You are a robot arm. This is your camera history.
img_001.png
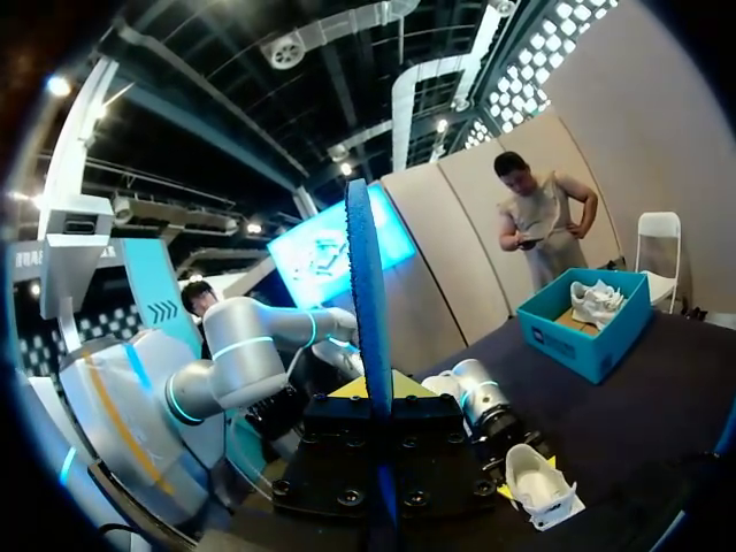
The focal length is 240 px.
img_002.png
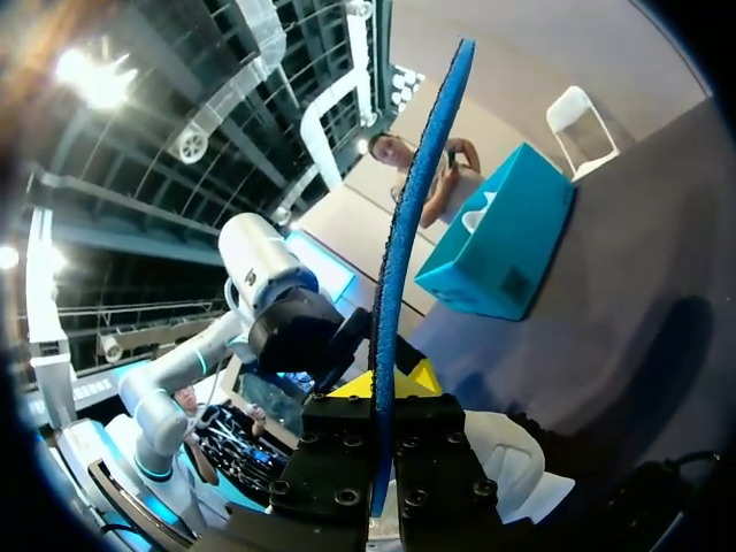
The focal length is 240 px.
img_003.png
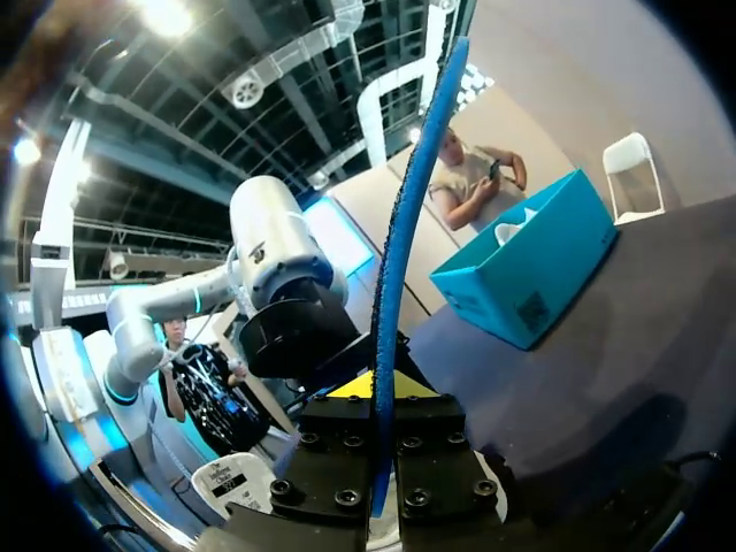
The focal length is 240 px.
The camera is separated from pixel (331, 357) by 0.19 m.
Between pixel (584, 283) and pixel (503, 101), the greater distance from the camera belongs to pixel (503, 101).
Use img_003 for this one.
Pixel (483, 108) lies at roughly 1.81 m from the camera.
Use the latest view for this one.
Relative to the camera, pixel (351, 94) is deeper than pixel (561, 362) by 3.48 m.
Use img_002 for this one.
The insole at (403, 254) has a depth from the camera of 0.07 m.
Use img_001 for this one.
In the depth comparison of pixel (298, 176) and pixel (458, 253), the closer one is pixel (458, 253).
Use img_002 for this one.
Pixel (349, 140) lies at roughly 5.29 m from the camera.
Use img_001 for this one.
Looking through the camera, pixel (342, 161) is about 5.23 m away.
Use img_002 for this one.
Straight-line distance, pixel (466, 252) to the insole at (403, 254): 0.27 m.
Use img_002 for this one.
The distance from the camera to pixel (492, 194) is 0.50 m.
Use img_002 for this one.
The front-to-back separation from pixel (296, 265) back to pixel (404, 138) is 2.01 m.
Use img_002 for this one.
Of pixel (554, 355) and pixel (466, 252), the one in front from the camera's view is pixel (554, 355).
